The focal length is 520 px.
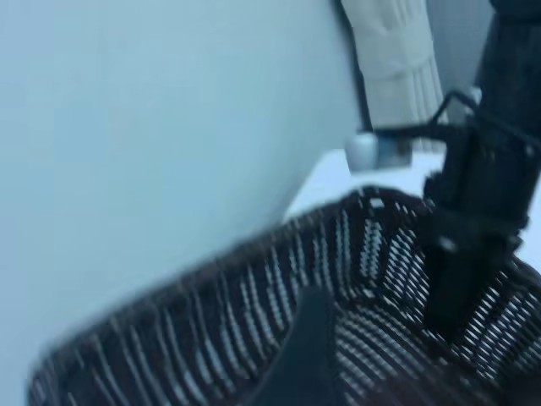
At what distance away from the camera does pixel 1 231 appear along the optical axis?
511 mm

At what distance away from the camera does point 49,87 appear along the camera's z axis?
54.5 cm

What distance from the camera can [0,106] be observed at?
1.641 ft

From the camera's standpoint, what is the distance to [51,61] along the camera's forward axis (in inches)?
21.50
